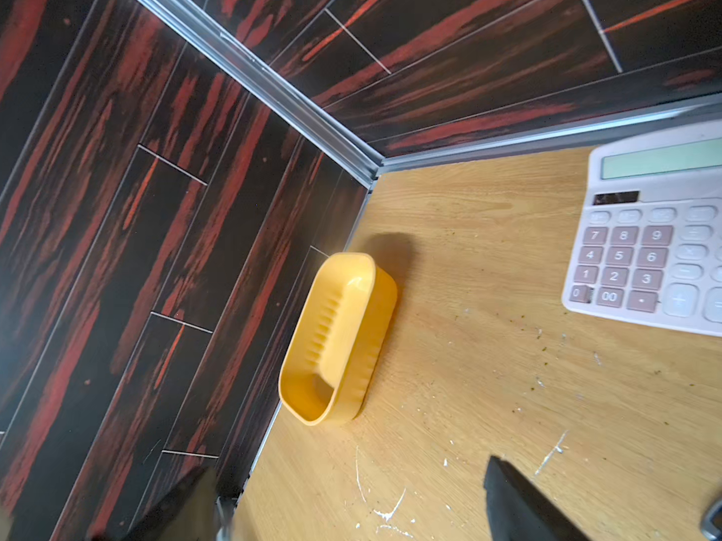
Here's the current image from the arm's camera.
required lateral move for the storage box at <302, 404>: Left.
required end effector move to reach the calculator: 26.2 centimetres to the right / 1.6 centimetres up / 19.5 centimetres forward.
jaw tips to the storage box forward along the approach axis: 32.7 centimetres.
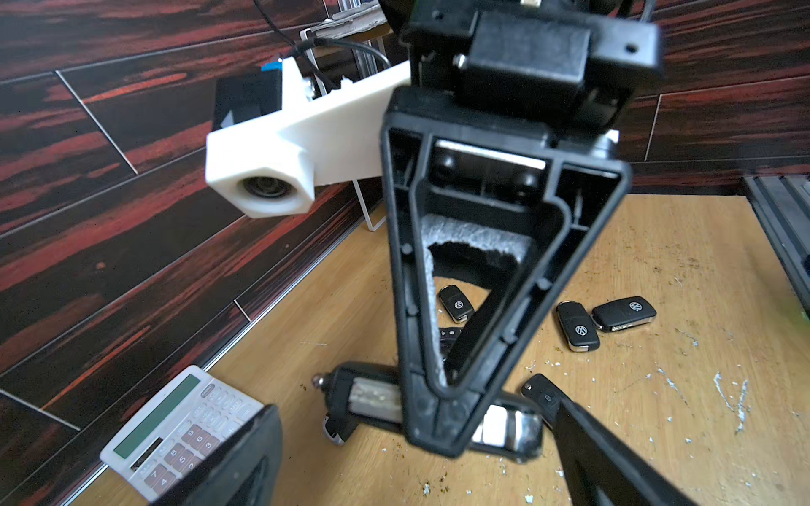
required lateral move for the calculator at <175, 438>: Left.
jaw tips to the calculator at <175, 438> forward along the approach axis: 15.0 centimetres.
